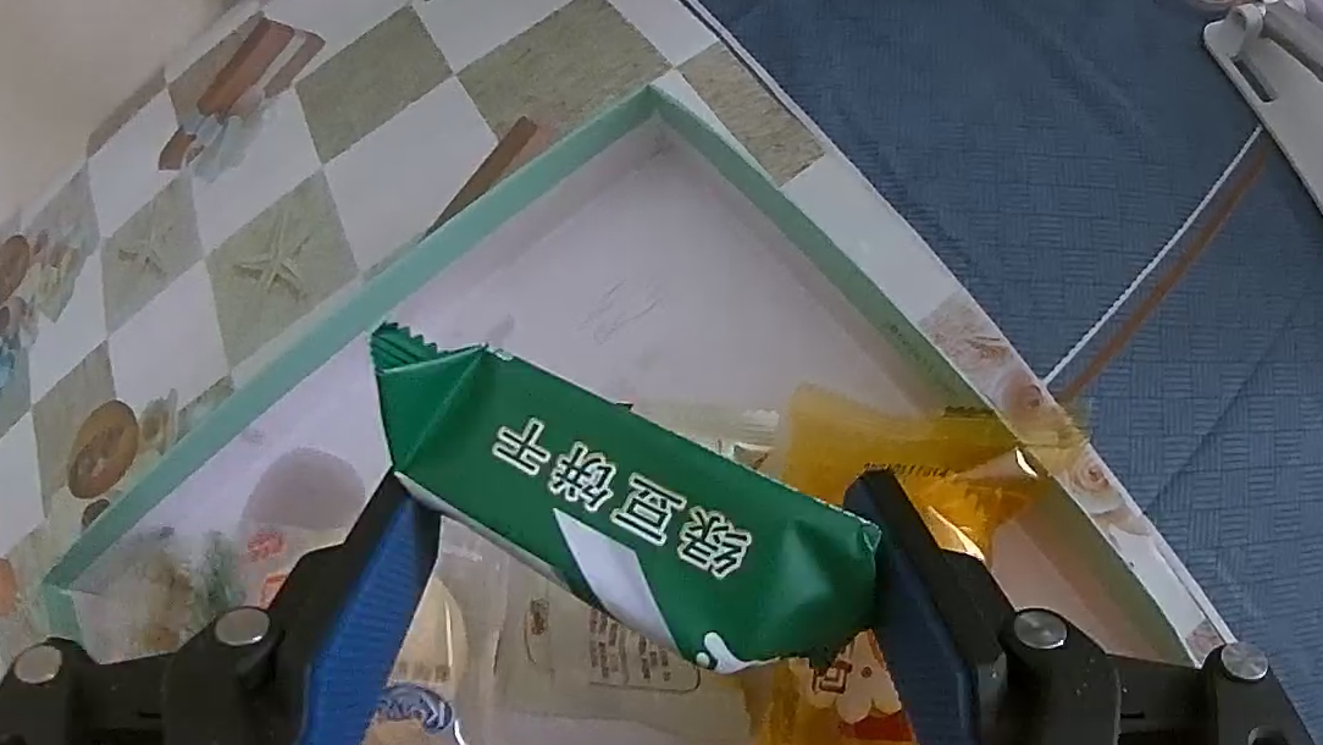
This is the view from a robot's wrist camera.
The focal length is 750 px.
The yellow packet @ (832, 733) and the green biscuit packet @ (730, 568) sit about 7cm from each other.
